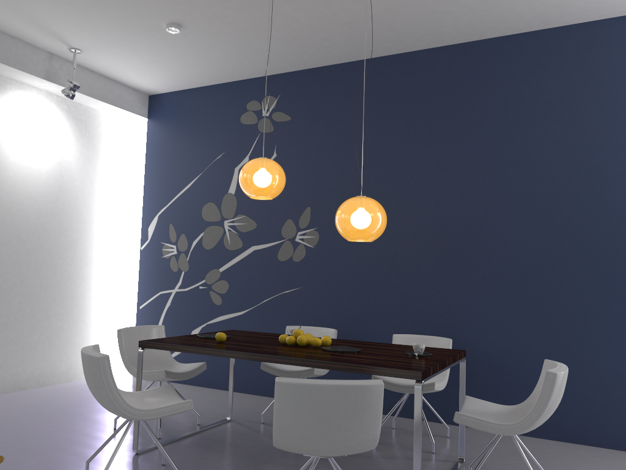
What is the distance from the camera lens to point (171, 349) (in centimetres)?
369

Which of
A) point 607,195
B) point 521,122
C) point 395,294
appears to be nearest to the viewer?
point 607,195

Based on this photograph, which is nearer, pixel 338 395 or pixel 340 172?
pixel 338 395

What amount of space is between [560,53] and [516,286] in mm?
2036

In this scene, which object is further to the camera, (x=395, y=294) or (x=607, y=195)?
(x=395, y=294)

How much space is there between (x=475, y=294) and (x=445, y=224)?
2.22ft

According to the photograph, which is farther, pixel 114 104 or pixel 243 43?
pixel 114 104

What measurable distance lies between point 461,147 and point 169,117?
3625 millimetres

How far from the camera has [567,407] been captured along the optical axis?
4.42m

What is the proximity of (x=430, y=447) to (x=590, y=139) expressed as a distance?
2.82 meters

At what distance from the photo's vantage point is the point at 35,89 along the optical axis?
19.0ft

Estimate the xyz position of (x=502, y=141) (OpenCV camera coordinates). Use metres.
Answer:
(1.69, -0.84, 4.83)

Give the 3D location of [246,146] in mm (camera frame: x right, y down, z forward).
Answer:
(-755, -996, 6112)

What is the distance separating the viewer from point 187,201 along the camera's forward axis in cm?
643

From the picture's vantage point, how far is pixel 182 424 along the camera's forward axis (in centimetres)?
457

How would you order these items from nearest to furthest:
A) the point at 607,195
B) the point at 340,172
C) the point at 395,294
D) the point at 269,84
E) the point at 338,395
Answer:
the point at 338,395 < the point at 607,195 < the point at 395,294 < the point at 340,172 < the point at 269,84

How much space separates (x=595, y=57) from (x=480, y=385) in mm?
2951

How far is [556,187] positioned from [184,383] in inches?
174

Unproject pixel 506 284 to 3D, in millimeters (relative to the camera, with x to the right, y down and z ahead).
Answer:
(1682, 428, 4714)

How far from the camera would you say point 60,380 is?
19.8 ft

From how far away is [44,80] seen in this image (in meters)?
5.58

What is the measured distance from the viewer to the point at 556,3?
4321 mm

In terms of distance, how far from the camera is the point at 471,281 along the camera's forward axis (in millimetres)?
4849
